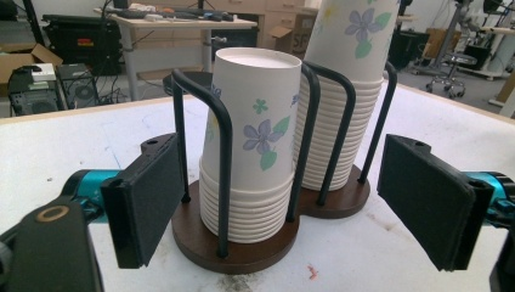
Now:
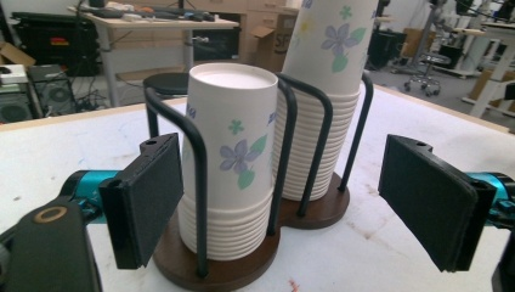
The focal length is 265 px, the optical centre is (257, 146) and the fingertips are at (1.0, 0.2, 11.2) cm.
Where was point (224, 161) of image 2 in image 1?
[247, 140]
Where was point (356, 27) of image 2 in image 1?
[381, 12]
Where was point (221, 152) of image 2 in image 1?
[245, 132]
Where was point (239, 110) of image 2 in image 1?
[264, 89]
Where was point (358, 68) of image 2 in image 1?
[382, 55]
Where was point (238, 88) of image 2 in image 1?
[263, 67]
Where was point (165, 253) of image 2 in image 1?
[186, 234]
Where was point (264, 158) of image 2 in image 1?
[286, 140]
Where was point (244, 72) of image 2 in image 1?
[268, 56]
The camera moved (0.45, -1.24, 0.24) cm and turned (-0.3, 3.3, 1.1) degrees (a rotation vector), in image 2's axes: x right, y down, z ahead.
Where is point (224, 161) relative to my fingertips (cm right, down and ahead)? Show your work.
Match in image 1: (247, 140)
Lens distortion: small
Corrected for the turn = (247, 140) rotated by (0.3, -3.3, -1.1) degrees = (232, 139)
Disparity in y = 139 - 161 = -22 px
Pixels from centre = 139 - 146 = -7 px
Depth = (focal length * move down - pixels from centre * move ahead) / disparity = (265 * (-1.24) - (-7) * 0.24) / (-22) = (-328.6 - (-1.68)) / (-22) = -326.92 / (-22) = 14.9 cm
Right of the camera = (x - centre x) * depth / focal length = (224 - 257) * 14.9 / 265 = -1.9 cm
Down from the camera = (y - centre y) * depth / focal length = (161 - 146) * 14.9 / 265 = 0.8 cm
Offset = (right, down, depth) - fingertips = (-1.9, 0.8, 14.9) - (1.0, 0.2, 11.2) = (-2.9, 0.6, 3.7) cm
Between the fingers? no
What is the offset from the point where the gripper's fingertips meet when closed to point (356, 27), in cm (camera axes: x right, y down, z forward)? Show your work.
Match in image 1: (381, 12)
Lens distortion: small
Corrected for the turn = (381, 12) rotated by (0.3, -3.3, -1.1) degrees = (361, 11)
Disparity in y = 11 - 27 = -16 px
Pixels from centre = 11 - 146 = -135 px
Depth = (focal length * move down - pixels from centre * move ahead) / disparity = (265 * (-1.24) - (-135) * 0.24) / (-16) = (-328.6 - (-32.4)) / (-16) = -296.2 / (-16) = 18.5 cm
Right of the camera = (x - centre x) * depth / focal length = (356 - 257) * 18.5 / 265 = 6.9 cm
Down from the camera = (y - centre y) * depth / focal length = (27 - 146) * 18.5 / 265 = -8.3 cm
Offset = (right, down, depth) - fingertips = (6.9, -8.3, 18.5) - (1.0, 0.2, 11.2) = (5.9, -8.5, 7.3) cm
Between the fingers? no
